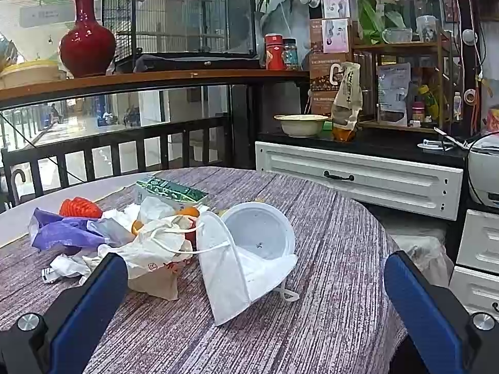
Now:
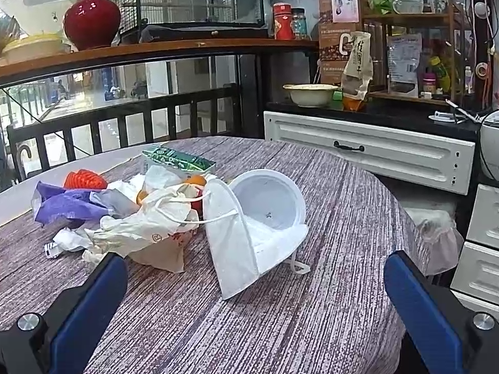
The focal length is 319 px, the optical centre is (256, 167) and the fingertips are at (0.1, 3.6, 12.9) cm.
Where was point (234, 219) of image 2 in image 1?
[226, 250]
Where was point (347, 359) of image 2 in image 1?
out of view
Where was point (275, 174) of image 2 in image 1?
[265, 206]
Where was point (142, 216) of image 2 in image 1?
[138, 246]
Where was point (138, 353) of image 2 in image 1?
out of view
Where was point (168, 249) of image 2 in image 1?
[163, 277]
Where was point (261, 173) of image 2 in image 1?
[251, 205]
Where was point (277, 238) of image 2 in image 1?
[267, 267]
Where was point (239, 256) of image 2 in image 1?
[231, 285]
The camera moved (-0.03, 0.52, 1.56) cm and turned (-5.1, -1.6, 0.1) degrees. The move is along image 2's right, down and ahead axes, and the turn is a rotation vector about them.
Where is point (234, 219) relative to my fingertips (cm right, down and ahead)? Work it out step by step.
Same point in image 1: (226, 250)
Lens distortion: small
Corrected for the turn = (226, 250) rotated by (5.1, 1.6, -0.1) degrees = (236, 220)
Disparity in x = 236 - 234 = 2 px, too small to triangulate
Estimated depth ≈ 26.3 cm
Right of the camera = (x - centre x) · depth / focal length = (234 - 256) · 26.3 / 319 = -1.8 cm
Down from the camera = (y - centre y) · depth / focal length = (219 - 167) · 26.3 / 319 = 4.3 cm
Offset = (right, down, depth) - fingertips = (-1.8, 4.3, 26.3) - (0.1, 3.6, 12.9) = (-1.9, 0.7, 13.4) cm
Would the fingertips close on that exact spot? no
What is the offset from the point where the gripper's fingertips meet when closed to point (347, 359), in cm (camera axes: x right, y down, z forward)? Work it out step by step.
Same point in image 1: out of view, so can't triangulate
Estimated depth ≈ 20.0 cm
Right of the camera ≈ 6.8 cm
Down from the camera ≈ 14.4 cm
Offset = (right, down, depth) - fingertips = (6.8, 14.4, 20.0) - (0.1, 3.6, 12.9) = (6.7, 10.8, 7.1) cm
Would the fingertips close on that exact spot? no
